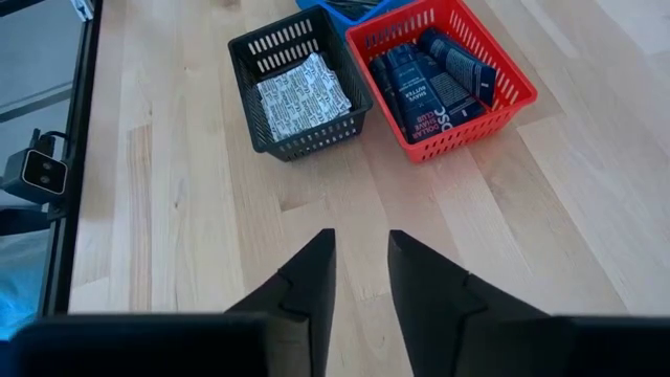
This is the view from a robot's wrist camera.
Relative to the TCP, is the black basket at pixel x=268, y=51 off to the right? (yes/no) No
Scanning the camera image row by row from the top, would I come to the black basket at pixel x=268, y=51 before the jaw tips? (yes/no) Yes
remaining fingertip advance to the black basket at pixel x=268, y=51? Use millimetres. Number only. 317
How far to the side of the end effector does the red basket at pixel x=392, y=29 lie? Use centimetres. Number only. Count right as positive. 4.8
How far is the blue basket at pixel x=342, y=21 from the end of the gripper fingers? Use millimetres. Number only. 300
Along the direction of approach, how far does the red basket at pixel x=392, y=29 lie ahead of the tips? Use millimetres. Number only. 280
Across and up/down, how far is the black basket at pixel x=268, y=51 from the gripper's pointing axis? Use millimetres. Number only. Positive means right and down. [-85, -66]
